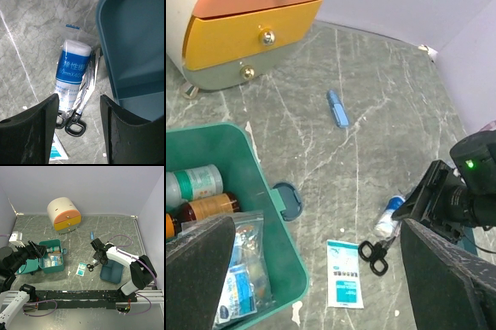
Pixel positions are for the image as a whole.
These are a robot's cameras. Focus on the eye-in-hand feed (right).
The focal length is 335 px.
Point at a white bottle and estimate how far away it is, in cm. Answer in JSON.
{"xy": [177, 185], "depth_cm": 40.7}
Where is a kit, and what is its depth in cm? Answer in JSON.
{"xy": [275, 260], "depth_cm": 40.2}
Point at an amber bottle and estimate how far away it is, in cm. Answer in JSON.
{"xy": [202, 211], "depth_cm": 40.7}
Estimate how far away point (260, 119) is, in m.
0.568
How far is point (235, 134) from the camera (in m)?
0.396
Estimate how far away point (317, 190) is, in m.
0.565
